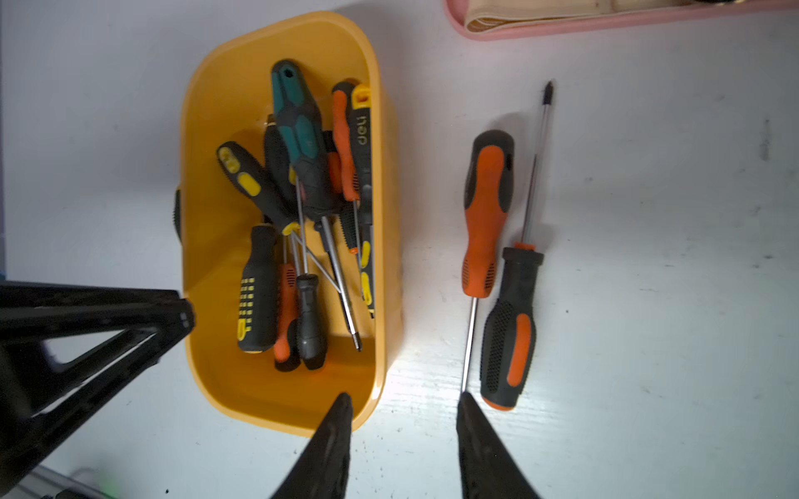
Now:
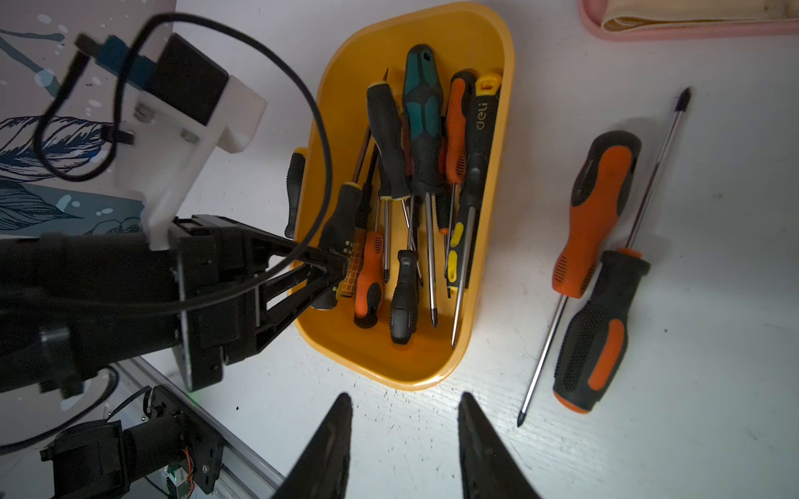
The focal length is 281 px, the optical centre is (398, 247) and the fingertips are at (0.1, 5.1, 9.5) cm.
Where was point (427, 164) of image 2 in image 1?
[314, 187]
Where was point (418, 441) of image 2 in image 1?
[368, 473]
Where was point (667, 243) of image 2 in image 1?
[555, 230]
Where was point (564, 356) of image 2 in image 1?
[484, 358]
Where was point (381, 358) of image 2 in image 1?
[307, 404]
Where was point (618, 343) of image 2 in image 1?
[527, 336]
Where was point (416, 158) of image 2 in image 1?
[303, 183]
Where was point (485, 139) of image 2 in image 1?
[368, 155]
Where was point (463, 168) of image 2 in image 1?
[358, 184]
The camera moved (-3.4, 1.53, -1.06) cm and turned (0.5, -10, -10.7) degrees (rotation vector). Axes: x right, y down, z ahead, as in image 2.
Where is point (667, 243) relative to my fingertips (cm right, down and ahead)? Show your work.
Match in image 1: (555, 230)
Lens distortion: small
Without the rotation = (555, 230) rotated by (-0.5, 10, 10.7) degrees = (627, 269)
Parallax in x = 627 - 667 = -40 px
Pixels from centre = 627 - 398 = 229 px
Depth = (focal length * move right - pixels from centre * move ahead) / parallax = (281 * (-3.4) - 229 * (-1.06)) / (-40) = (-955.4 - (-242.74)) / (-40) = -712.66 / (-40) = 17.8 cm
Right of the camera = (x - centre x) * depth / focal length = (667 - 398) * 17.8 / 281 = 17.0 cm
Down from the camera = (y - centre y) * depth / focal length = (243 - 247) * 17.8 / 281 = -0.3 cm
From the fingertips = (right, down, depth) - fingertips = (17.0, -0.3, 17.8) - (0.1, 5.1, 9.5) = (16.9, -5.4, 8.3) cm
Between the fingers? no
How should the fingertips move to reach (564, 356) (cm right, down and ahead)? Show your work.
Match in image 1: (484, 358)
Lens distortion: small
Without the rotation = (484, 358) rotated by (-0.5, 10, 10.7) degrees = (517, 388)
Parallax in x = 517 - 564 = -47 px
Pixels from centre = 517 - 398 = 119 px
Depth = (focal length * move right - pixels from centre * move ahead) / parallax = (281 * (-3.4) - 119 * (-1.06)) / (-47) = (-955.4 - (-126.14)) / (-47) = -829.26 / (-47) = 17.6 cm
Right of the camera: about 10.4 cm
Down from the camera: about 6.4 cm
From the fingertips = (right, down, depth) - fingertips = (10.4, 6.4, 17.6) - (0.1, 5.1, 9.5) = (10.3, 1.3, 8.1) cm
Between the fingers? no
